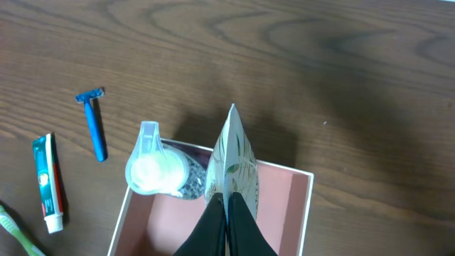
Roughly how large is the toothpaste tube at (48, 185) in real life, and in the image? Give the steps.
Physical span ≈ 14.4 cm
Edges: (42, 136), (54, 232)
Span in pixels = √((54 − 42)² + (232 − 136)²) = 97 px
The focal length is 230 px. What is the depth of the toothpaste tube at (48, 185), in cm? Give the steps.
Distance from the camera = focal length × physical span ÷ span in pixels = 230 × 14.4 ÷ 97 = 34.1 cm
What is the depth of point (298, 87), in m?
0.355
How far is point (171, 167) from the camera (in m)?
0.205
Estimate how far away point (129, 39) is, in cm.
38.8
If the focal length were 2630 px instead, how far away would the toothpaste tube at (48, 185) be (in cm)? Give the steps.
Distance from the camera = focal length × physical span ÷ span in pixels = 2630 × 14.4 ÷ 97 = 390.4 cm
